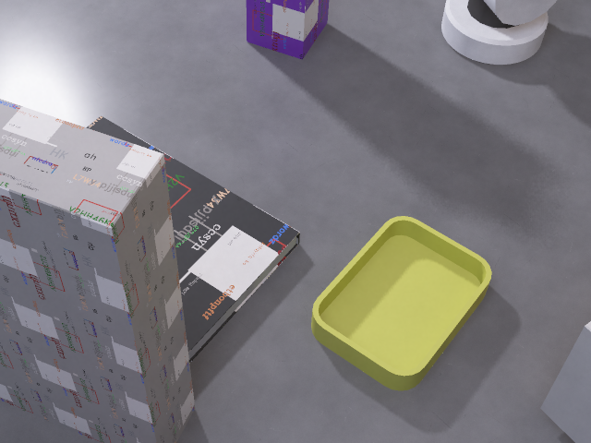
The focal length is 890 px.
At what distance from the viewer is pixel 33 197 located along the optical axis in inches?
18.00

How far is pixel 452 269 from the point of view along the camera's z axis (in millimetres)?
805

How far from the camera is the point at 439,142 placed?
2.982 ft

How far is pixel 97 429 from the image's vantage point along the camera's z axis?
26.48 inches

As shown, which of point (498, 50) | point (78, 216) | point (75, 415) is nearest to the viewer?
point (78, 216)

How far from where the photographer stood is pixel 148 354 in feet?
1.85

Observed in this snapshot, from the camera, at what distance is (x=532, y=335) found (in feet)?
2.52

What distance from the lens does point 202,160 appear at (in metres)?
0.88

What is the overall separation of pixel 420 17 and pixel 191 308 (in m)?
0.48

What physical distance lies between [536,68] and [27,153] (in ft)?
2.19

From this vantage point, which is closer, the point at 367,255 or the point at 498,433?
the point at 498,433

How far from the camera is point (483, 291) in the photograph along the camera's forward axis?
76.8 centimetres

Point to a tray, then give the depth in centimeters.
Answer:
(400, 302), 78.1 centimeters

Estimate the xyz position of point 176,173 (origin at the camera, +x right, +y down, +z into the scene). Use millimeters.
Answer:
(-113, -46, 847)

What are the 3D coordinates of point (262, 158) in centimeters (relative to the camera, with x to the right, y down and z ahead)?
(-3.3, -6.3, 88.8)

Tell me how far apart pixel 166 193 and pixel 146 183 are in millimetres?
33

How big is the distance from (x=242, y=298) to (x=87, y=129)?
0.32 metres

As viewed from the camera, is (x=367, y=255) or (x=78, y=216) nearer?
(x=78, y=216)
